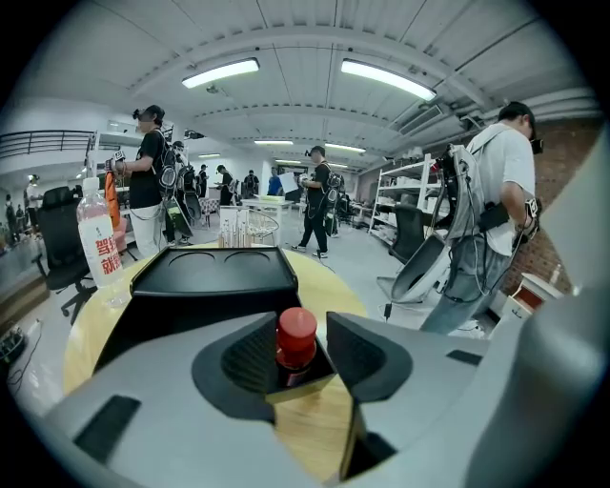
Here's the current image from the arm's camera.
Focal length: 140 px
From where the camera stands, is the open black box at (x=210, y=277) or the red cap at (x=297, y=336) closer? Tell me briefly.
That would be the red cap.
Please tell me the depth of the point at (x=358, y=160) as seen from the camera. Give it in m. Tell me briefly.
Roughly 4.22 meters from the viewpoint.
farther from camera: the point at (x=223, y=151) or the point at (x=335, y=260)? Tell me briefly.
The point at (x=223, y=151), I'd say.
